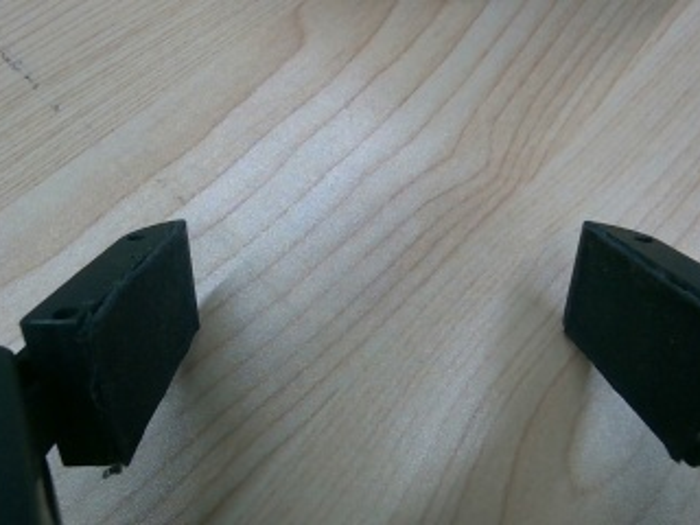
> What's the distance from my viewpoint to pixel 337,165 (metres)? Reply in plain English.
Estimated at 0.117 m.
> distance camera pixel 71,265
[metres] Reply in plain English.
Its depth is about 0.105 m.
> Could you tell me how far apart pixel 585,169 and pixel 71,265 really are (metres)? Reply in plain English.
Approximately 0.124 m.
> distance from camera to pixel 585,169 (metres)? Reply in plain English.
Depth: 0.118 m.
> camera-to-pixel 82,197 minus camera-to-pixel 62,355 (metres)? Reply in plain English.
0.052 m.
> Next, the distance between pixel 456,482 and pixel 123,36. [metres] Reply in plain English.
Looks like 0.144 m.
